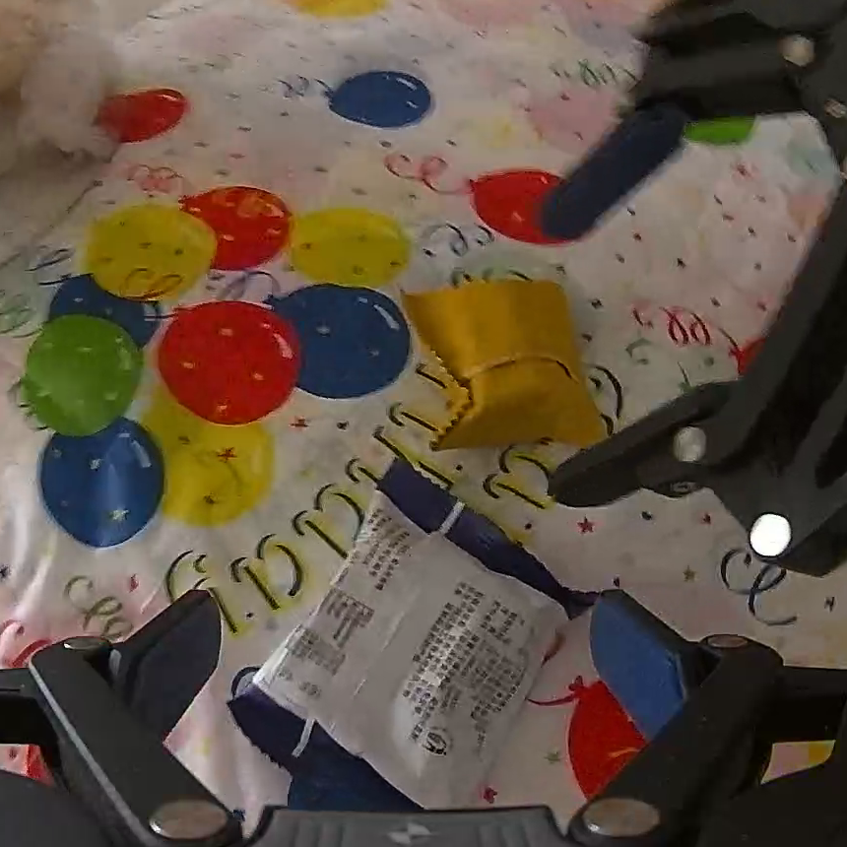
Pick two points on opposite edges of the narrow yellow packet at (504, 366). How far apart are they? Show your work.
Real size: about 4.6 cm
Edges: (486, 282), (520, 441)
Size in pixels = sqrt((520 - 486)^2 + (441 - 282)^2) = 163 px
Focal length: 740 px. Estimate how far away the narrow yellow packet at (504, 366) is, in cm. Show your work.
Depth = focal length * real size / size in pixels = 740 * 4.6 / 163 = 20.9 cm
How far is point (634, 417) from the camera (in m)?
0.213
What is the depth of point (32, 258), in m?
0.261
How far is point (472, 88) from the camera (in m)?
0.295
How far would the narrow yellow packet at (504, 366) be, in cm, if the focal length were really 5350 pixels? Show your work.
Depth = focal length * real size / size in pixels = 5350 * 4.6 / 163 = 151.0 cm
